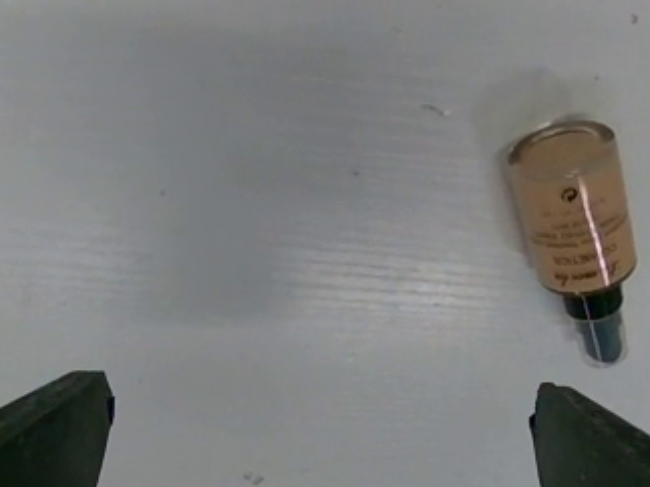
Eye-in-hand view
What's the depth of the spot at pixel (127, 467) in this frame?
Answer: 29.3 centimetres
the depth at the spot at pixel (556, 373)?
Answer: 33.2 centimetres
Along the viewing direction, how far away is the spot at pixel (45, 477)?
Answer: 12.0 centimetres
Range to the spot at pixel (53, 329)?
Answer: 26.3 centimetres
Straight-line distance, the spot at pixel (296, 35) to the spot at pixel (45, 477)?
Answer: 16.4 centimetres
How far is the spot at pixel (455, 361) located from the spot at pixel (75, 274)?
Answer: 15.0 centimetres
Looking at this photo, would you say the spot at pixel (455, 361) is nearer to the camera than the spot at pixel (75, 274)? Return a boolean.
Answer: false
